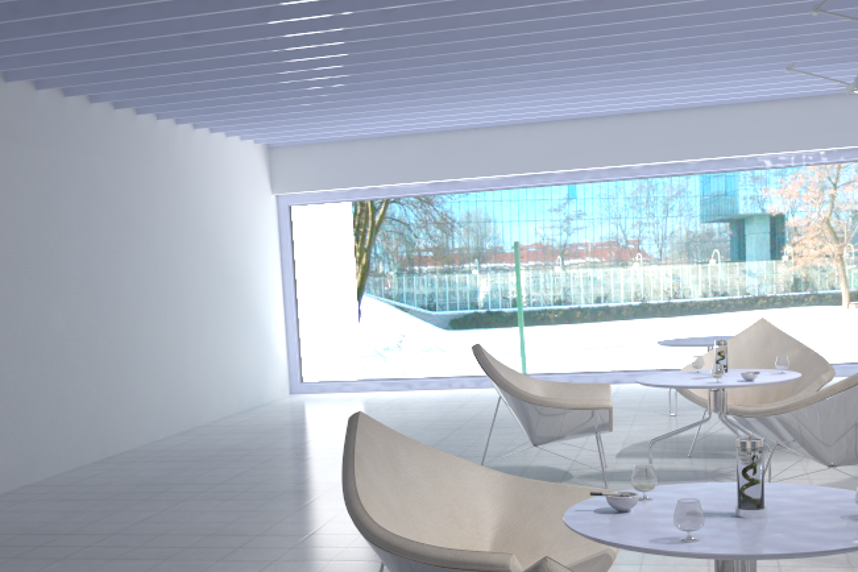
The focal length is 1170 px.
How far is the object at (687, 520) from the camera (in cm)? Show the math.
Opposite edges: (689, 498), (689, 542)
Actual size: about 9.8 cm
Apparent size = 542 - 498 = 44 px
Depth = focal length * actual size / apparent size = 1170 * 9.8 / 44 = 260.6 cm
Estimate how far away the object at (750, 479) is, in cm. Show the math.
Opposite edges: (750, 439), (750, 511)
Actual size: about 17.5 cm
Apparent size = 511 - 439 = 72 px
Depth = focal length * actual size / apparent size = 1170 * 17.5 / 72 = 284.4 cm
